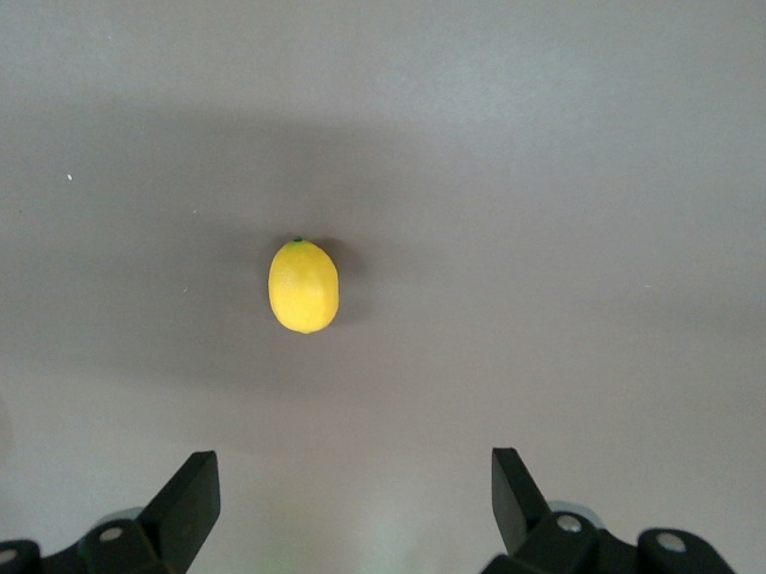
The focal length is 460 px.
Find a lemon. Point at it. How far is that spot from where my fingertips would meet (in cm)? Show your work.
Where the fingertips would meet: pixel (355, 457), depth ≈ 16.4 cm
Lemon: pixel (304, 298), depth ≈ 40.7 cm
Ahead = object depth − fingertip depth = 40.7 − 16.4 = 24.3 cm
Right of the fingertips ≈ -6.1 cm
Down from the fingertips ≈ -5.1 cm
Distance = √(ahead² + right² + down²) = √(24.3² + (-6.1)² + (-5.1)²) = 25.6 cm
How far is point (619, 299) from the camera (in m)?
0.456
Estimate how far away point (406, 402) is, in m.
0.508
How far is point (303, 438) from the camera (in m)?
0.530
